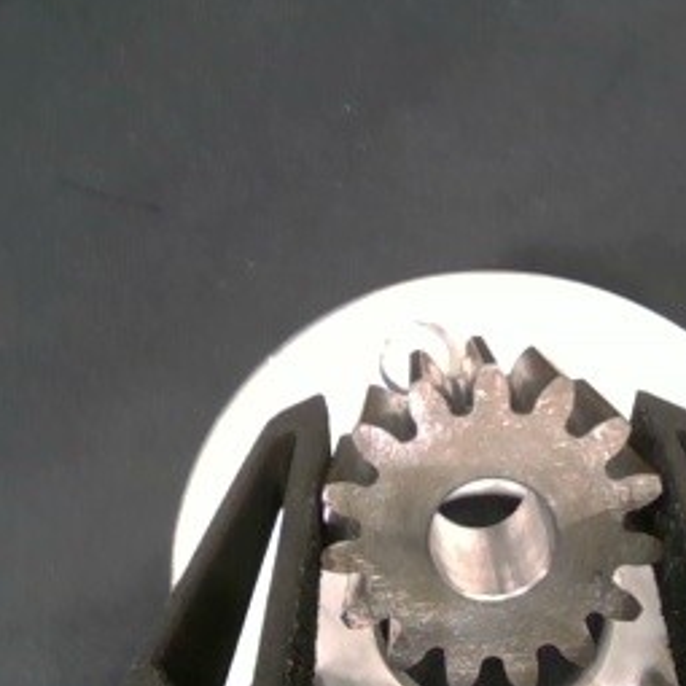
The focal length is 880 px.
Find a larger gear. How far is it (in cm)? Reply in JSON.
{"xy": [482, 587], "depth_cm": 11.1}
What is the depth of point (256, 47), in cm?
18.5
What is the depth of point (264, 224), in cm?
18.9
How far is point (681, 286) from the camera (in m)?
0.177
